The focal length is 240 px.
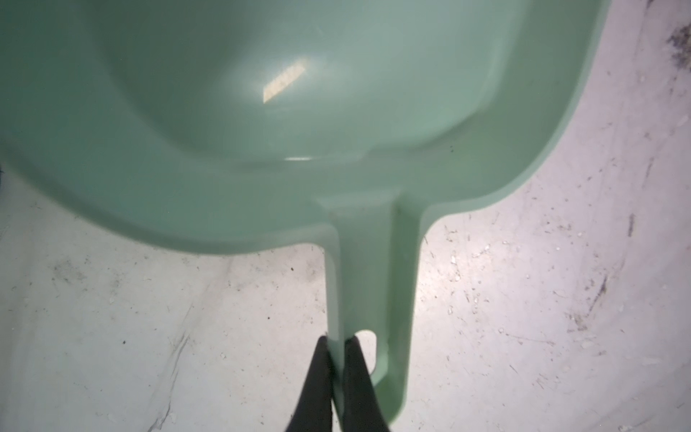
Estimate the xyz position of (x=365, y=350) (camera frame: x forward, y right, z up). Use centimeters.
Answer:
(9.2, 1.0, -4.9)

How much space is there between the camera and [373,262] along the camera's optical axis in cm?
7.8

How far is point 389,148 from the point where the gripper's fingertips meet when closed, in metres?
0.08

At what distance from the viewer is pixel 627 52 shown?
0.347 ft

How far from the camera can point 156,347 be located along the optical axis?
17.2cm

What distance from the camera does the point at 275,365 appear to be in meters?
0.17

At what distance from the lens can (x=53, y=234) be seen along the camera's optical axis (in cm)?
15.8

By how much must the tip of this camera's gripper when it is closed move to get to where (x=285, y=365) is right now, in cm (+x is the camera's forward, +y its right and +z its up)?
(7.0, -3.6, -4.6)

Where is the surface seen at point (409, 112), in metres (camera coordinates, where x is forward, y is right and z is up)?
(0.099, 0.028, 0.038)

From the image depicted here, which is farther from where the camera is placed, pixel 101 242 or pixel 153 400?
pixel 153 400

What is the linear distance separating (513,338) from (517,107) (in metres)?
0.12

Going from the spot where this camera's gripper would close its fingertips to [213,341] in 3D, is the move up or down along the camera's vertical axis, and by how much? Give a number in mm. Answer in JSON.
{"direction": "down", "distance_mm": 31}

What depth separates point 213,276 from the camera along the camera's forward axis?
154 mm

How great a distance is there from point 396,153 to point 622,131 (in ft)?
0.36

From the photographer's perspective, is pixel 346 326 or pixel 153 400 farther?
pixel 153 400

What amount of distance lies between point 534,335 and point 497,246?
0.06 meters

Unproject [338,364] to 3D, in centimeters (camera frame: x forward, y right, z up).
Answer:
(7.8, 0.0, -4.5)

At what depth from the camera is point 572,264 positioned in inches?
5.11

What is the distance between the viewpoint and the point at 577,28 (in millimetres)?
75

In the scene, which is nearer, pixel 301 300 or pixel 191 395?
pixel 301 300

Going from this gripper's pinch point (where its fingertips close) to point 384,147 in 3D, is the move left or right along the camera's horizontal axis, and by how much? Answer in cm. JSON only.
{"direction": "right", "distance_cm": 1.9}

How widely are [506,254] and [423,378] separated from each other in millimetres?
90

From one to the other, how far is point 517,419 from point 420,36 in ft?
0.71

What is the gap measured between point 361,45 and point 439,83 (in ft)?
0.11

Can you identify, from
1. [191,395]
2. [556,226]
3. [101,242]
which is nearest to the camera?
[556,226]

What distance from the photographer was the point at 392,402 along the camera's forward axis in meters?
0.09

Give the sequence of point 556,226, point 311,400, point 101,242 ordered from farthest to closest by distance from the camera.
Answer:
point 101,242 → point 556,226 → point 311,400
